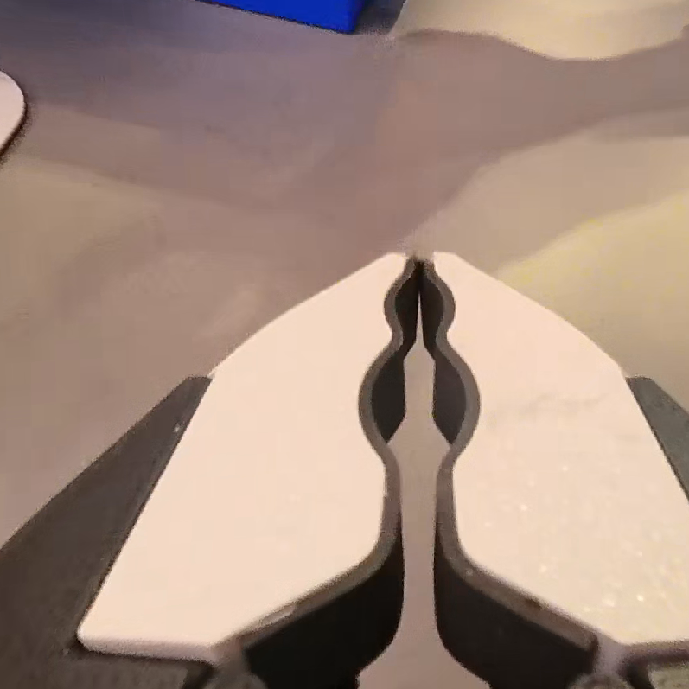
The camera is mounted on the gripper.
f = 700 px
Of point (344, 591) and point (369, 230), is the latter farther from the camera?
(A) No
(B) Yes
(B) Yes
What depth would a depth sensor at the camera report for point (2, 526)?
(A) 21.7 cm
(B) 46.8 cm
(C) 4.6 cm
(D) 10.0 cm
(A) 21.7 cm
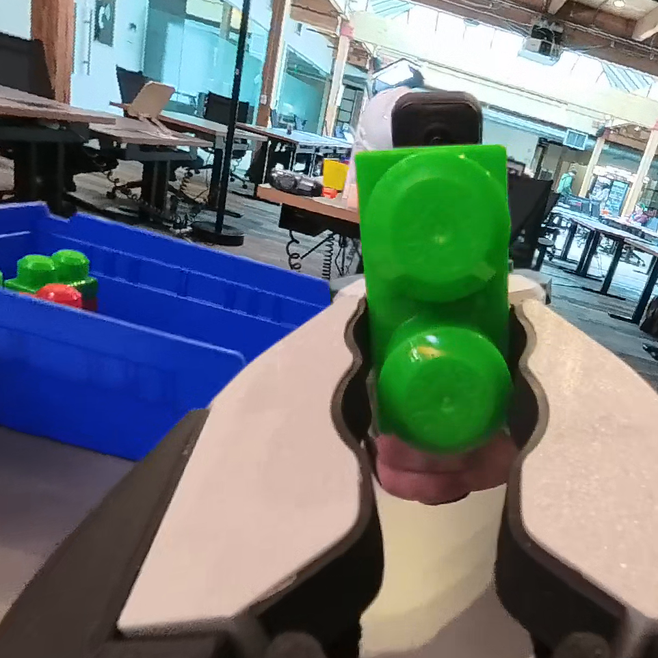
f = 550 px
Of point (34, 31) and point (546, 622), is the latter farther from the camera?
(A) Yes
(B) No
(B) No
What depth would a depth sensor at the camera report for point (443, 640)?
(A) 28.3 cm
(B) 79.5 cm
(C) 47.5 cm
(A) 28.3 cm
